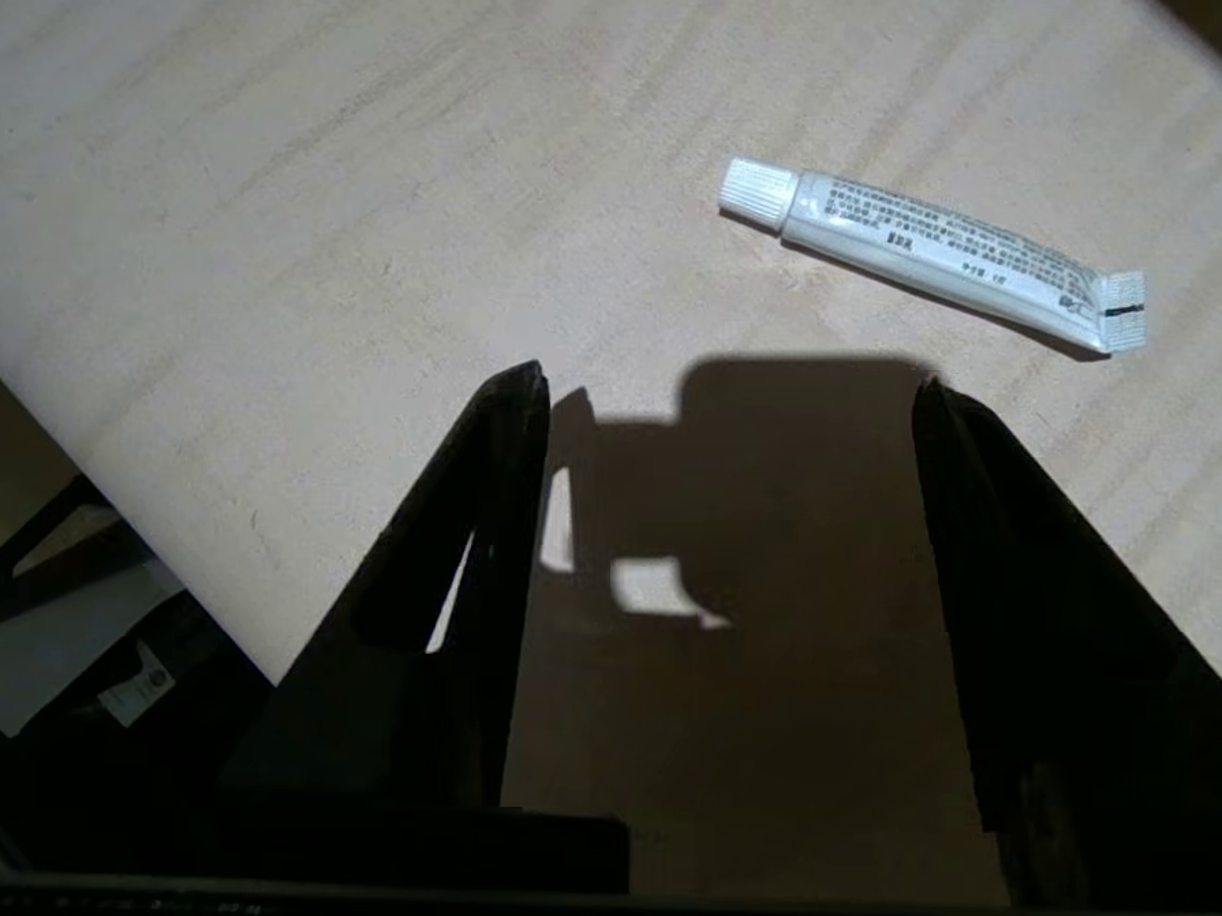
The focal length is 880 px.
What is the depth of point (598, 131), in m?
0.168
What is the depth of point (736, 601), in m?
0.160
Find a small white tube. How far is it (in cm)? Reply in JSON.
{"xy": [911, 242], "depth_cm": 15.2}
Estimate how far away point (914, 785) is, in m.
0.154
